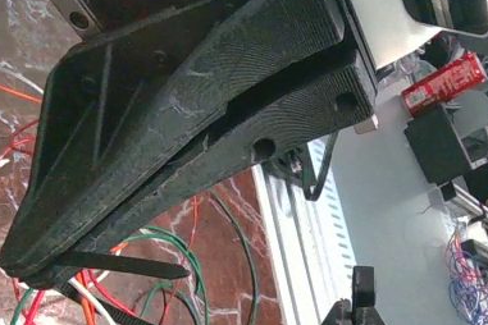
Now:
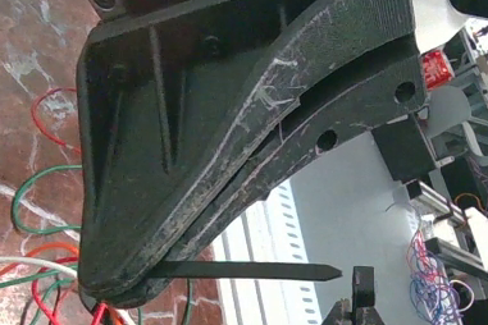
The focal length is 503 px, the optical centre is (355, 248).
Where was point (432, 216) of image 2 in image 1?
[466, 218]
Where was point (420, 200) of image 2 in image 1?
[455, 202]
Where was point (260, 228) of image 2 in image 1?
[311, 228]
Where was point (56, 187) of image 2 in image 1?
hidden
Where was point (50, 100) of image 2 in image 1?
hidden
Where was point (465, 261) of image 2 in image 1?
out of view
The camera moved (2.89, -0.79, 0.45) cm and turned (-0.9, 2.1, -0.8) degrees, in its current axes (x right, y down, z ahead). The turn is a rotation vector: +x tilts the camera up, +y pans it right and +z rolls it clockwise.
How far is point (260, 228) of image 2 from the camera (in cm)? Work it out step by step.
Same point in image 1: (311, 228)
Lens distortion: small
With the camera's turn undone = (311, 228) rotated by (0.9, -2.1, 0.8) degrees = (293, 219)
Disparity in x = 293 - 260 = 33 px
Pixels from centre = 293 - 355 = -62 px
Depth = (focal length · move right - pixels from centre · move ahead) / disparity = (503 · 2.89 - (-62) · 0.45) / 33 = (1453.67 - (-27.9)) / 33 = 1481.57 / 33 = 44.9 cm
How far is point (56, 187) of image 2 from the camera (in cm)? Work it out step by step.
Same point in image 1: hidden, so can't triangulate
Depth by eye ≈ 29.2 cm
